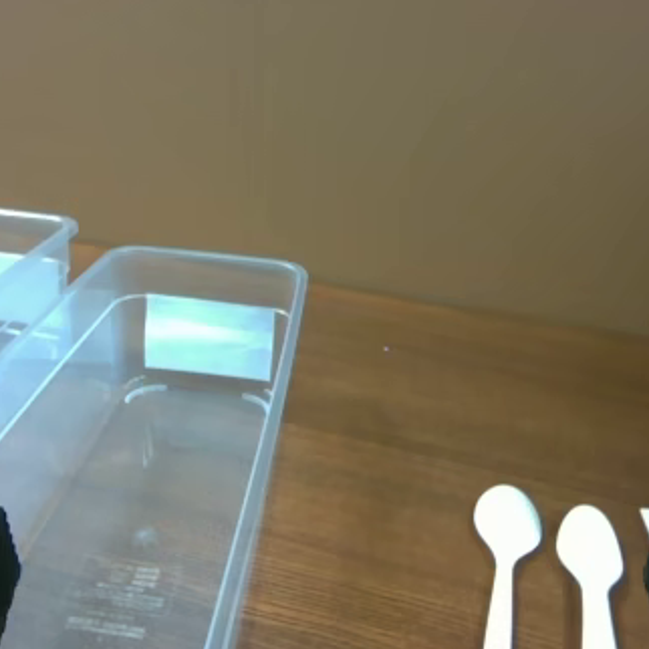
Operator: What is the separation between the fingertips and the spoon at [508, 525]? A rough figure will do.
Robot: approx 30 centimetres
